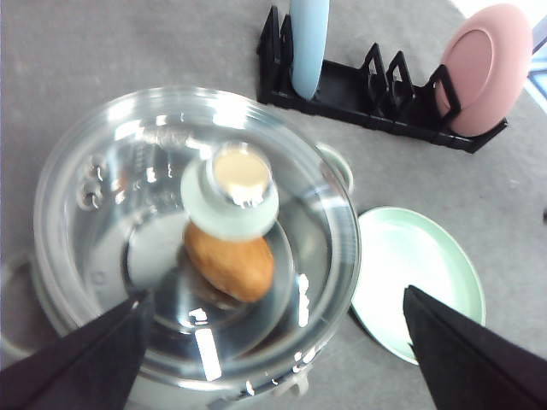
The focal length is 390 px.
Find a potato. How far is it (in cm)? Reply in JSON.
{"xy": [238, 268], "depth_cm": 32.9}
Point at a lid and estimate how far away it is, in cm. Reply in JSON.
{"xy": [111, 215], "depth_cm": 33.7}
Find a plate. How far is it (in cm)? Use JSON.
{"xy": [407, 249], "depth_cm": 53.9}
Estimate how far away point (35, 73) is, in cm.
47.4
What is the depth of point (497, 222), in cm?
63.3
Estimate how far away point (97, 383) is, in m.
0.09
